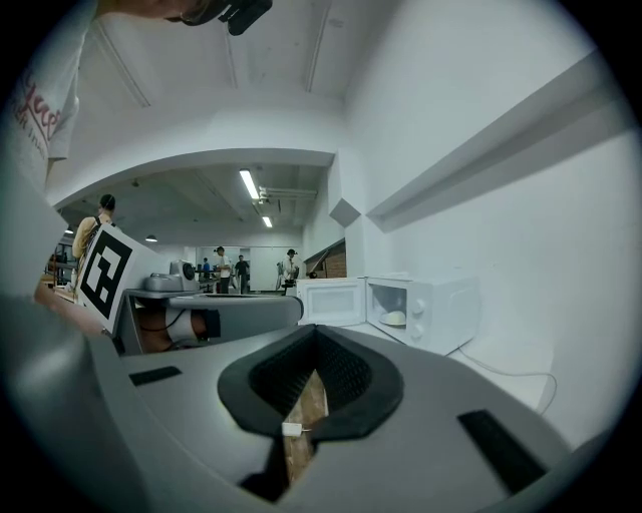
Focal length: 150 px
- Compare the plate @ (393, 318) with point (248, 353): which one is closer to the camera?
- point (248, 353)
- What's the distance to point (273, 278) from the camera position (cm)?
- 551.8 centimeters
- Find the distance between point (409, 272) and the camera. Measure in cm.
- 89.3 centimeters
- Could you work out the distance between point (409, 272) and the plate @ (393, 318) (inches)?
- 16.7 inches
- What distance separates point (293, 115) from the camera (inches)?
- 50.7 inches
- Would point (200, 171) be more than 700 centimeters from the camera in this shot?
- no
